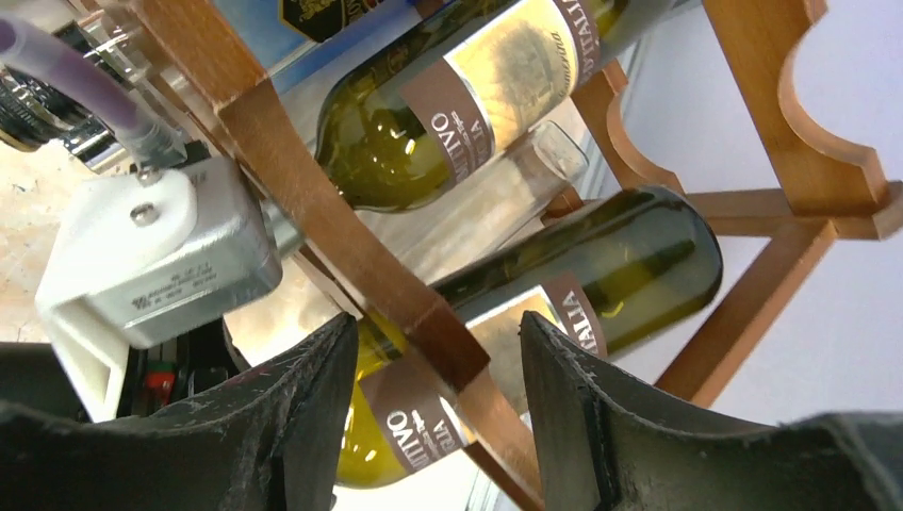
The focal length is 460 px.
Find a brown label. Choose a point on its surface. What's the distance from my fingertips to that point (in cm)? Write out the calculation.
Where the fingertips would meet: at (439, 322), depth ≈ 14.9 cm
Brown label: at (419, 426), depth ≈ 19.2 cm
Forward = object depth - fingertip depth = 19.2 - 14.9 = 4.3 cm
Right of the fingertips ≈ -1.0 cm
Down from the fingertips ≈ 5.0 cm
Straight-line distance = sqrt(forward^2 + right^2 + down^2) = sqrt(4.3^2 + (-1.0)^2 + 5.0^2) = 6.7 cm
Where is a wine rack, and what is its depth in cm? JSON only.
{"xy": [835, 201], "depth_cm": 22.0}
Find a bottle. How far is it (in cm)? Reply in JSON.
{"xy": [616, 272], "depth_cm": 20.1}
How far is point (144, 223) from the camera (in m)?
0.11
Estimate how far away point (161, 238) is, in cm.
10.9
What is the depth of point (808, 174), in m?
0.22
